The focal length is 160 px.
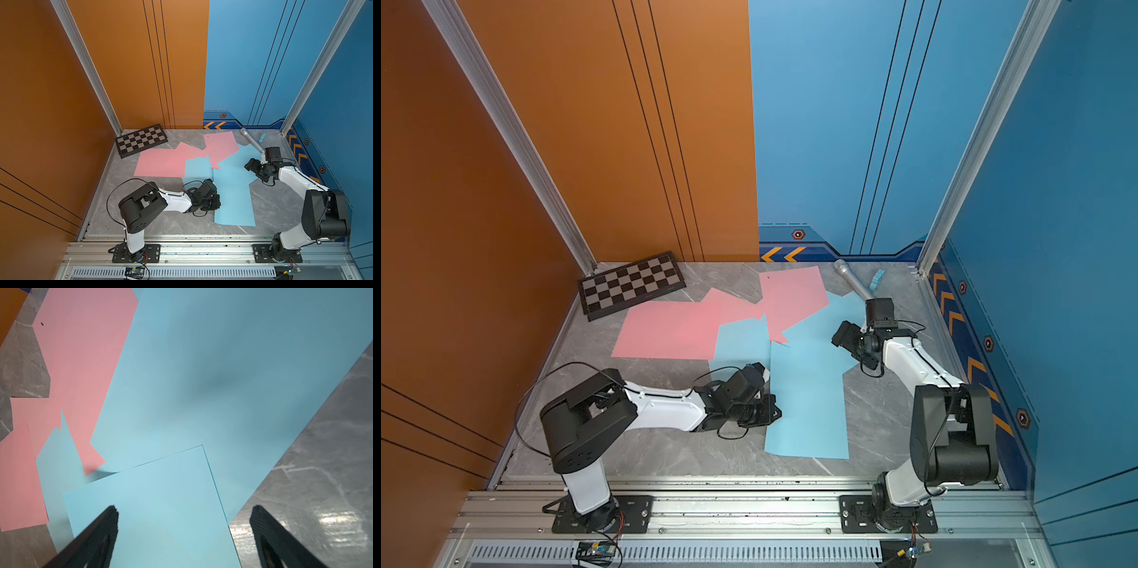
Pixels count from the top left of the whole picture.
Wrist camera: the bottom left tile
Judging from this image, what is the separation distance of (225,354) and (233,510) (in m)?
0.142

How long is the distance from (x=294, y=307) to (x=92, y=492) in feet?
1.054

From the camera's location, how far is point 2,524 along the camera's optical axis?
43.9 centimetres

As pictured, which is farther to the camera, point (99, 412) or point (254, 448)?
point (99, 412)

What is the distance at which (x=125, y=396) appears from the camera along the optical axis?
0.207m

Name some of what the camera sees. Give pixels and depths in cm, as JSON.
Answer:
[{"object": "light-blue sheets", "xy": [159, 506], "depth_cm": 19.6}]

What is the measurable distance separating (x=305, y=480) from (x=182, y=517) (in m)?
0.128

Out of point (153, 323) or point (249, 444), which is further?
point (153, 323)

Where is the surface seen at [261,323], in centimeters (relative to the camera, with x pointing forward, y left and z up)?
(13.4, -6.5, 8.4)

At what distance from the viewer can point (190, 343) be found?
0.536 ft

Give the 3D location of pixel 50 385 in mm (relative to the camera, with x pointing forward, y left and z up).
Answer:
(285, 253, 72)

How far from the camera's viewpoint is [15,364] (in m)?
0.340

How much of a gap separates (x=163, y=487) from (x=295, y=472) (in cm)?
13.7

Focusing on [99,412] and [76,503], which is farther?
[76,503]

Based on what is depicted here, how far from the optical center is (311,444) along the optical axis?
0.414ft

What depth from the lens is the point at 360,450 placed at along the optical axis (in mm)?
114

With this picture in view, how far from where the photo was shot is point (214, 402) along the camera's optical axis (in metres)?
0.157

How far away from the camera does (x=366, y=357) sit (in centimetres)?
10.9
